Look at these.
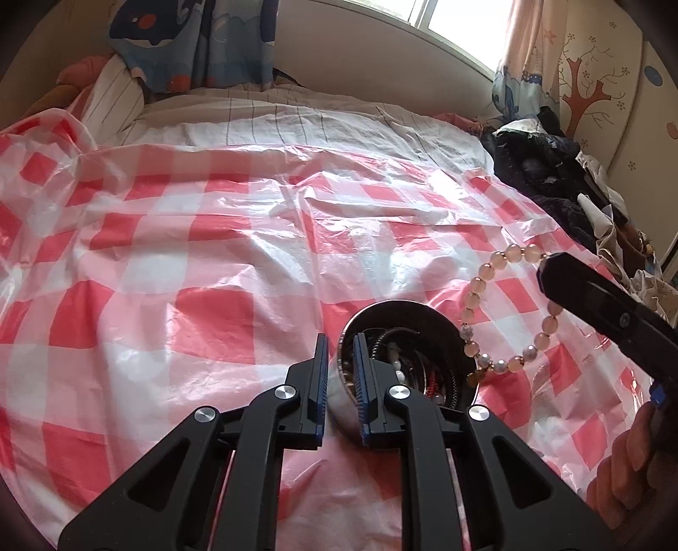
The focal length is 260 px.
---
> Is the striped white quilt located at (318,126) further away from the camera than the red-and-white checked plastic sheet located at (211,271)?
Yep
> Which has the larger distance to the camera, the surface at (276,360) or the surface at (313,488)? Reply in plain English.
The surface at (276,360) sits farther back.
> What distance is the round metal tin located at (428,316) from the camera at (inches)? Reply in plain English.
Roughly 7.3 inches from the viewpoint.
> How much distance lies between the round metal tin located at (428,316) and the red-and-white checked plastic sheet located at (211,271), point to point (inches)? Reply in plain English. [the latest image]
approx 6.6 inches
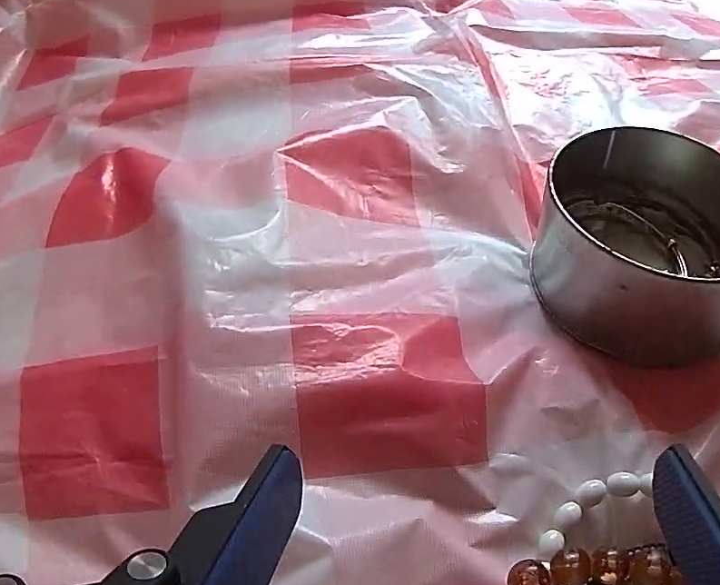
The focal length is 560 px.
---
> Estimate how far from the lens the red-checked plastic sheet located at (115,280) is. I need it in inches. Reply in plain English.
Close to 7.9 inches.
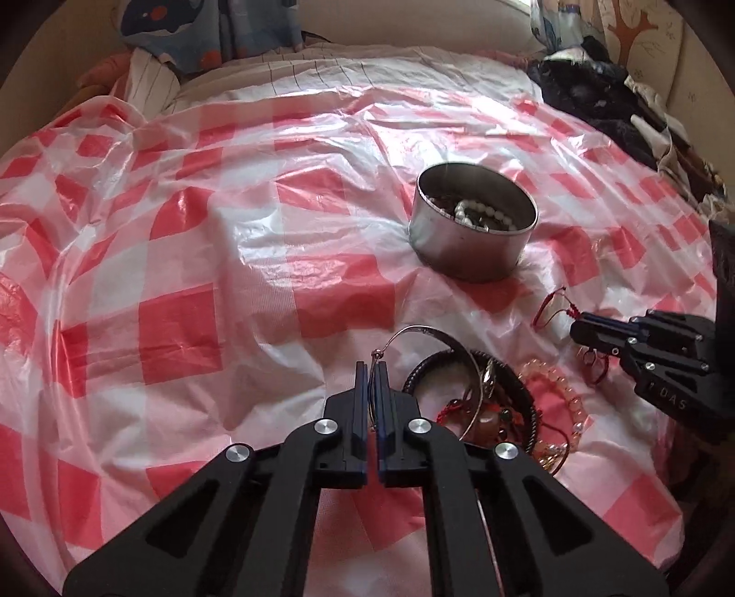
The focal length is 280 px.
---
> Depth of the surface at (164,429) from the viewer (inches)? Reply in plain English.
It's roughly 4.5 inches from the lens.
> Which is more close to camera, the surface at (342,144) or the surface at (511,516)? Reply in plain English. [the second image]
The surface at (511,516) is closer to the camera.
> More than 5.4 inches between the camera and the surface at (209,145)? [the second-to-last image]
Yep
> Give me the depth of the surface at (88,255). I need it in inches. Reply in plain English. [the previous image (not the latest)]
About 8.3 inches from the camera.
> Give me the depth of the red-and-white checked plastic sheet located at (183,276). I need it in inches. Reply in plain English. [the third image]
Roughly 6.1 inches from the viewpoint.
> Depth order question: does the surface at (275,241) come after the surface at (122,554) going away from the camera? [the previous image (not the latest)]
Yep
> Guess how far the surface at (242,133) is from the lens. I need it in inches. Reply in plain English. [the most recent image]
12.4 inches, roughly.
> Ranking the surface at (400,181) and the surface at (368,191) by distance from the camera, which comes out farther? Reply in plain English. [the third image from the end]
My answer is the surface at (400,181).
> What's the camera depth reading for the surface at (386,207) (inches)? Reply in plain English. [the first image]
About 13.1 inches.
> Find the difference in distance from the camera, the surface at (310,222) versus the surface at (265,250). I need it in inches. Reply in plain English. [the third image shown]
The surface at (310,222) is 1.1 inches farther back.
